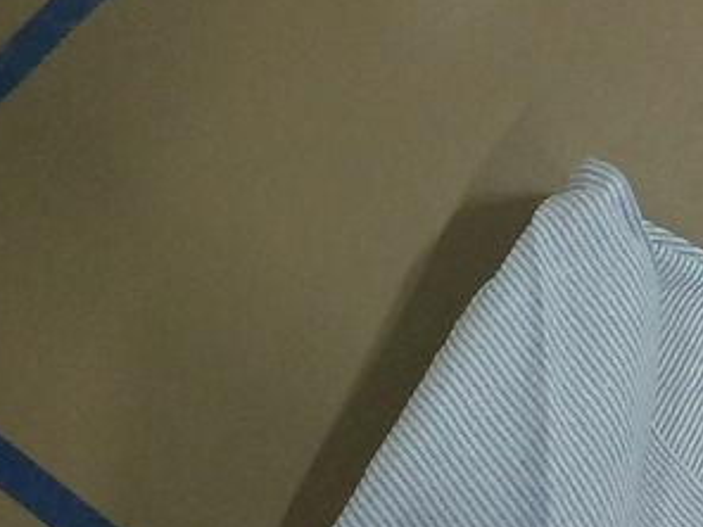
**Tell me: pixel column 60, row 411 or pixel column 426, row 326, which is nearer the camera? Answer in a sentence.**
The nearer one is pixel column 60, row 411.

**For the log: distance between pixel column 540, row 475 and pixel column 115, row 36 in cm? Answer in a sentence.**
It comes to 17.0 centimetres.

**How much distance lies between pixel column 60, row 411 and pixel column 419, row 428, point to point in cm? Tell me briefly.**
~9.4 centimetres

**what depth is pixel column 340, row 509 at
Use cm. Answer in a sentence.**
The depth is 30.5 centimetres.

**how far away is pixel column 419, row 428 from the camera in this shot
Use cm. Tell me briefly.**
Somewhere near 29.7 centimetres.

